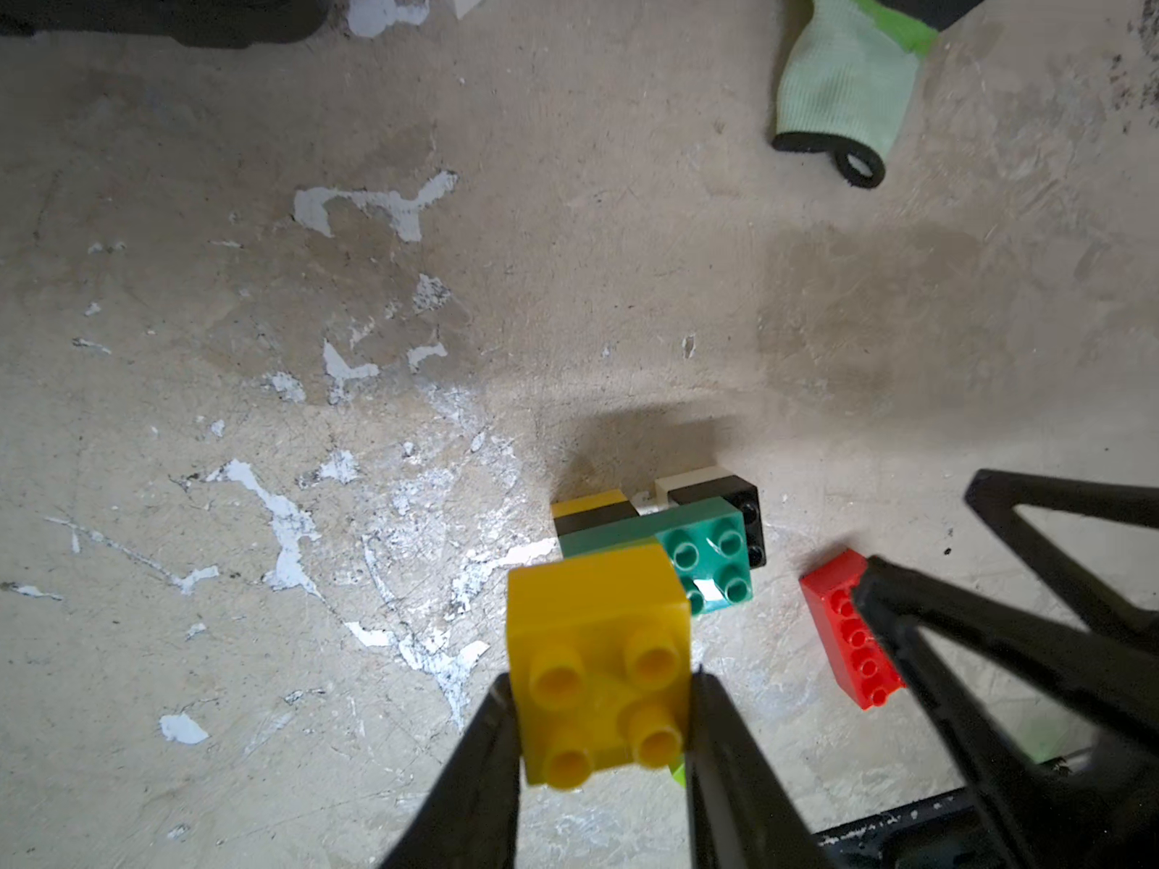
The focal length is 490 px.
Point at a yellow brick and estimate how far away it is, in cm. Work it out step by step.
Pixel: (595, 610)
Endpoints: (511, 682), (689, 652)
Size in pixels = sqrt((689 - 511)^2 + (682 - 652)^2) = 181 px
Actual size: about 3.1 cm
Distance = focal length * actual size / size in pixels = 490 * 3.1 / 181 = 8.4 cm
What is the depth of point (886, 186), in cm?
22.9
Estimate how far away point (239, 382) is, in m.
0.185
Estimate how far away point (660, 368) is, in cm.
21.7
